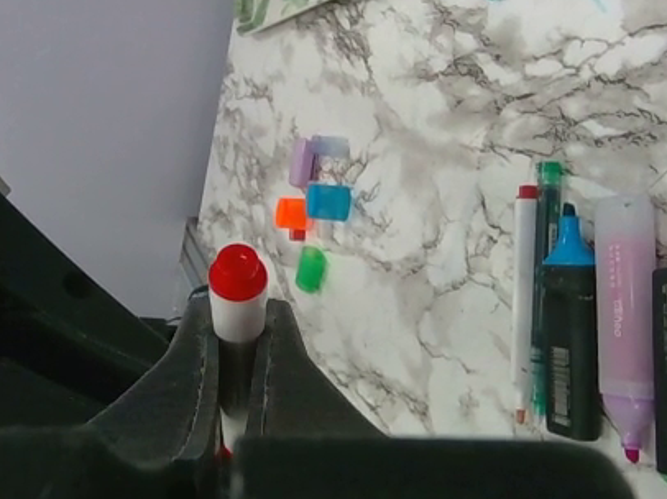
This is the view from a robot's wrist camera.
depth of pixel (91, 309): 17.2 cm
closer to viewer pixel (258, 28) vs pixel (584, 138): pixel (584, 138)
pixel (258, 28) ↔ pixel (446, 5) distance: 31.4 cm
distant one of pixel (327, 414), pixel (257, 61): pixel (257, 61)
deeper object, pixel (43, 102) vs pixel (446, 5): pixel (43, 102)
